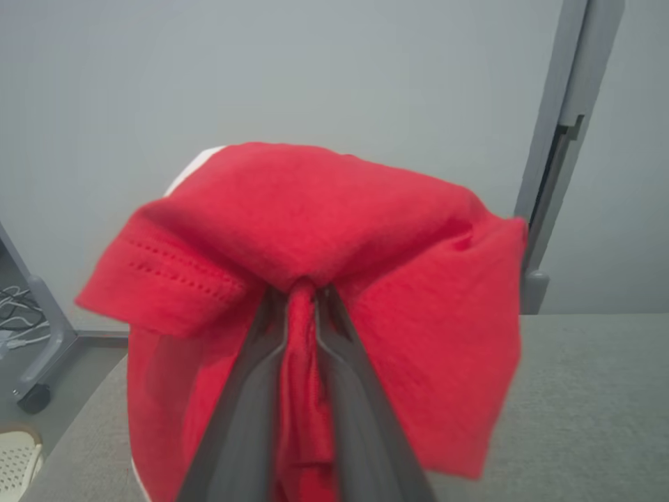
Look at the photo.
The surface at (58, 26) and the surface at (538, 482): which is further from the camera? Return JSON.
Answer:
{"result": "surface at (58, 26)"}
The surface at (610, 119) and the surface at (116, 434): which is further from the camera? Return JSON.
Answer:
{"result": "surface at (610, 119)"}
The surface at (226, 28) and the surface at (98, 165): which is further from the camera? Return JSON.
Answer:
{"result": "surface at (98, 165)"}
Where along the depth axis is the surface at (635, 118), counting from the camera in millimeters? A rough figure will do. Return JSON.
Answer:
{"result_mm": 484}
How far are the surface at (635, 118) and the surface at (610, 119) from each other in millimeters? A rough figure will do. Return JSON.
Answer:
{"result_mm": 33}
